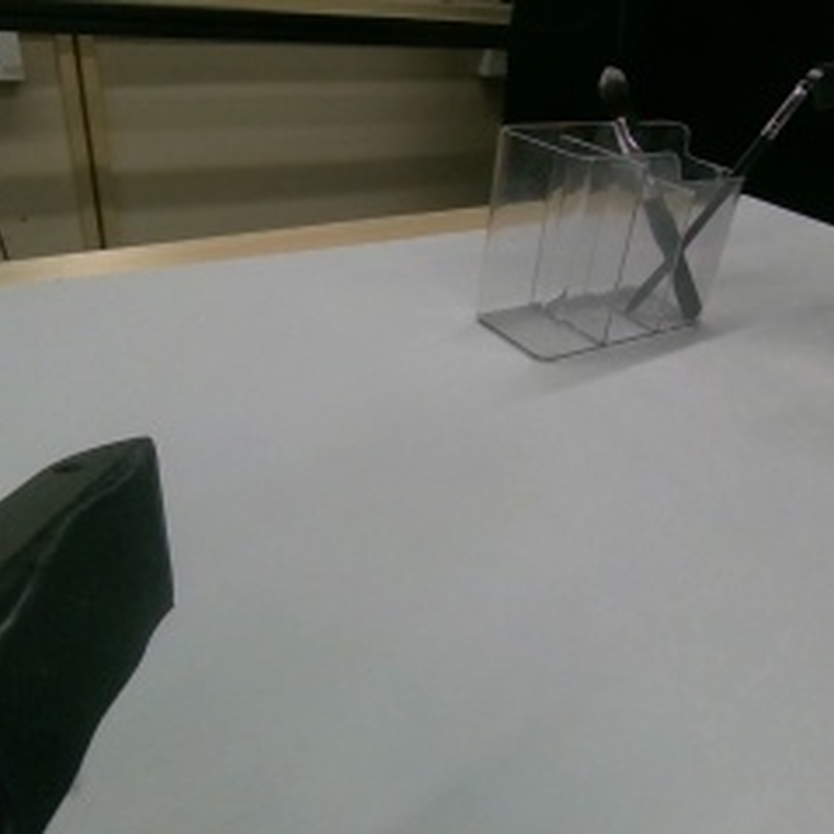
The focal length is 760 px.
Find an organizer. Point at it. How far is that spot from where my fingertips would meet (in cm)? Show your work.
Where the fingertips would meet: pixel (506, 467), depth ≈ 11.4 cm
Organizer: pixel (595, 283), depth ≈ 36.5 cm
Ahead = object depth - fingertip depth = 36.5 - 11.4 = 25.1 cm
Right of the fingertips ≈ 6.4 cm
Down from the fingertips ≈ -7.3 cm
Straight-line distance = sqrt(ahead^2 + right^2 + down^2) = sqrt(25.1^2 + 6.4^2 + (-7.3)^2) = 26.9 cm
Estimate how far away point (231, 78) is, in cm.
144.4
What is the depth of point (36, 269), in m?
0.464
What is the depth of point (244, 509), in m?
0.257
